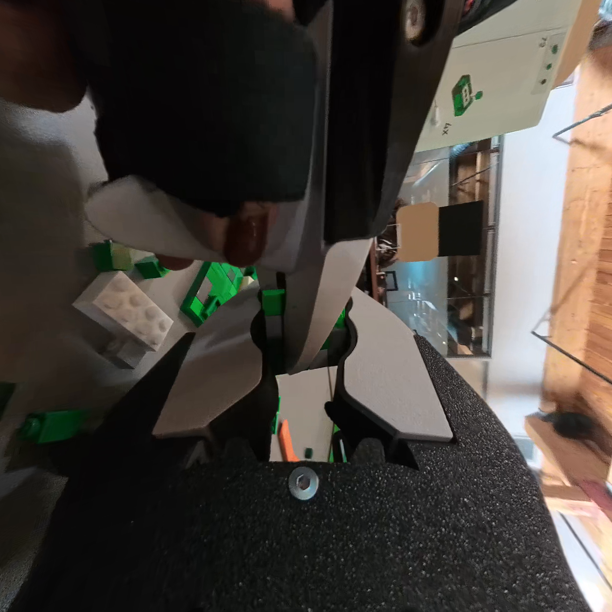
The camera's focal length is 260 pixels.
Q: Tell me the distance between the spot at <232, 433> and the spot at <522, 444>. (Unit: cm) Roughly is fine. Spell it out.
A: Five hundred sixty-two centimetres
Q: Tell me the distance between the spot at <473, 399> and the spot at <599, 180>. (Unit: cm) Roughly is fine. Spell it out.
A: Four hundred fifty-three centimetres
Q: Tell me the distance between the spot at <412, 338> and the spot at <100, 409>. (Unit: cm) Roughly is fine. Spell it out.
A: Twelve centimetres
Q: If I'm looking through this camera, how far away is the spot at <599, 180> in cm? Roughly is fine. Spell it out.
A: Two hundred eighty-eight centimetres
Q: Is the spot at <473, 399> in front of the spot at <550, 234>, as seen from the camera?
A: Yes
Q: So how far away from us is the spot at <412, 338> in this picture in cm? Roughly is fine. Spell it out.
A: Nine centimetres
